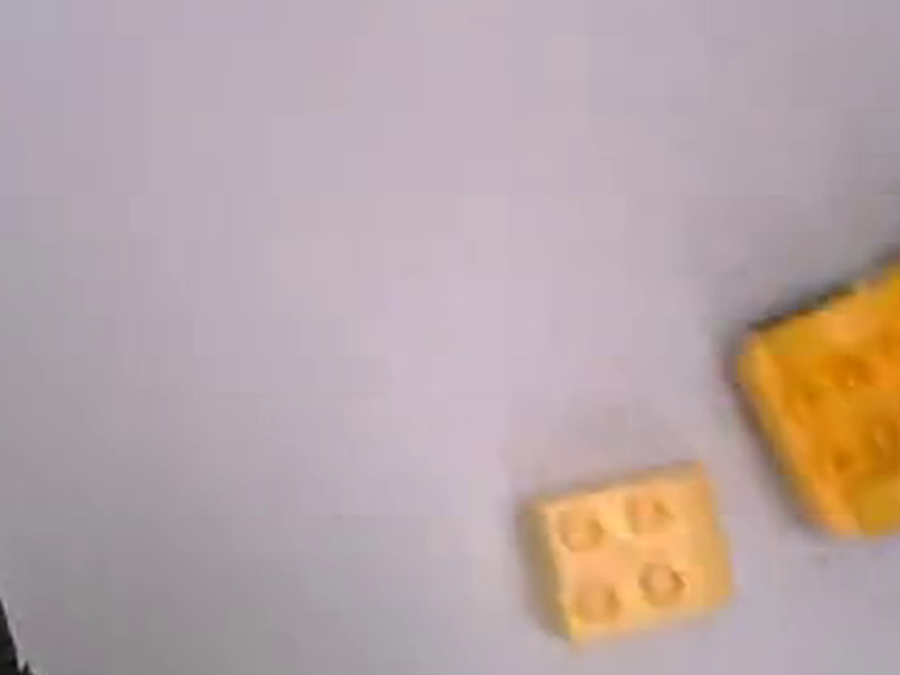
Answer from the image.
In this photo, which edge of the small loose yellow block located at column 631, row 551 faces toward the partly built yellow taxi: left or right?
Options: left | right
right
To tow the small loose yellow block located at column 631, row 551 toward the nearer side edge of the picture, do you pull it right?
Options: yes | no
yes
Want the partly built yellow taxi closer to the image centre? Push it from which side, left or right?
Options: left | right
right
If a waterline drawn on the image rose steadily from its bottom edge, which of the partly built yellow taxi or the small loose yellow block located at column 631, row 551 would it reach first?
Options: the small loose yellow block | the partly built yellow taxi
the small loose yellow block
